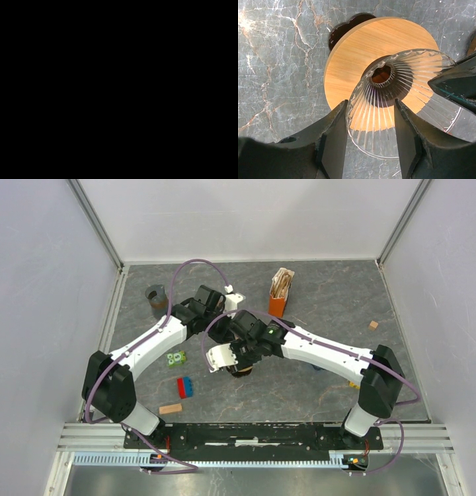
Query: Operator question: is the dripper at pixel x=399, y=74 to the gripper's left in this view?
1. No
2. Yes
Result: 1. No
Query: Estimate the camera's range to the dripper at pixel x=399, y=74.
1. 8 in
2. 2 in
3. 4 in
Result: 1. 8 in
